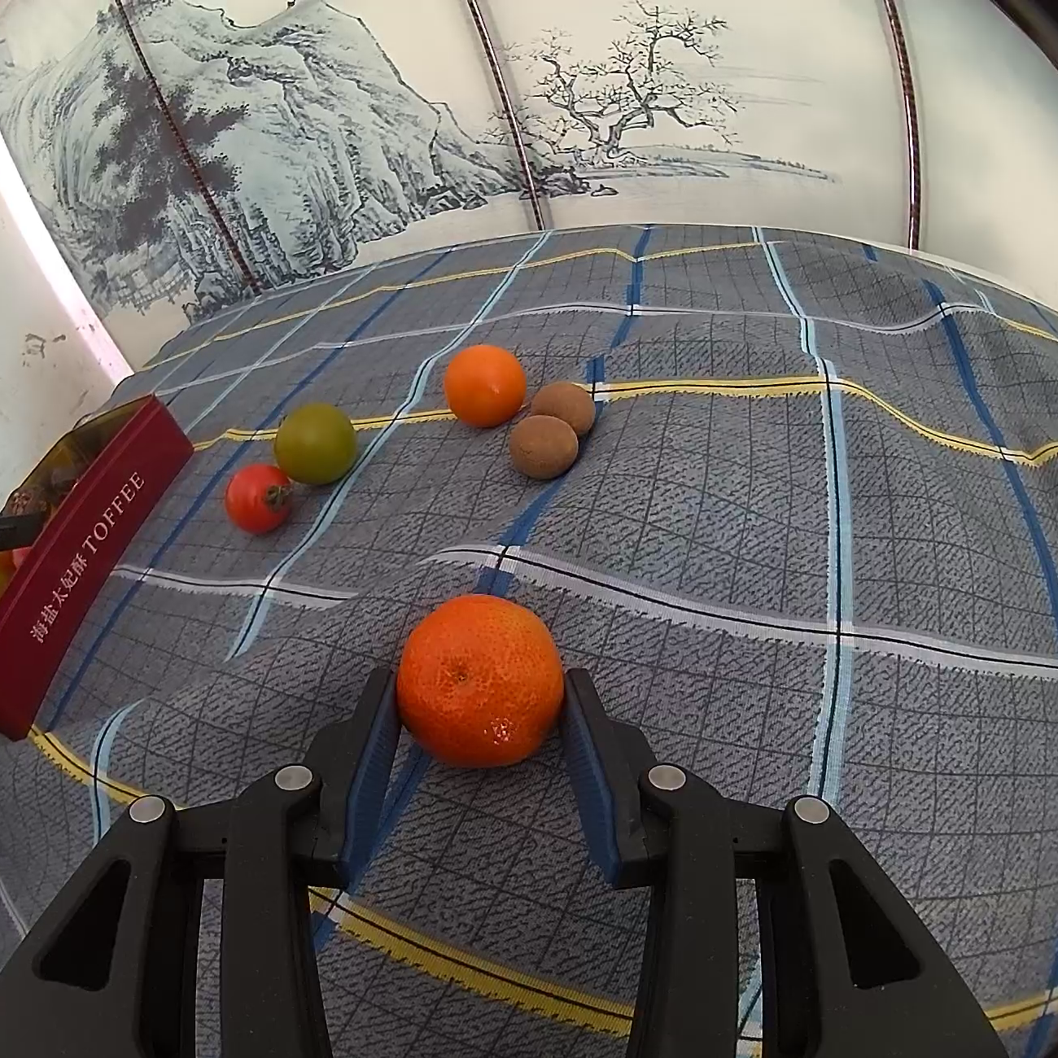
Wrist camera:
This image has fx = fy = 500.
If the frame were rotated by two half-turns, where would the red tomato @ (260, 490) sit relative to the orange @ (481, 681), left or right?
Answer:
Left
Scanning the photo from its left edge to its right, does the centre come before or after the red tomato @ (260, 490)?
Answer:
After
If you flipped this picture across its vertical axis, on which side of the green tomato @ (313, 446) would the orange @ (481, 681) be: right or left?
Answer:
Left
To bring the camera into contact with one of the orange @ (481, 681) or the green tomato @ (313, 446), which needs more travel?
Answer:
The green tomato
If the camera may only move in a straight line, which of the red tomato @ (260, 490) or the orange @ (481, 681) is the shorter trip to bump?
Answer:
The orange
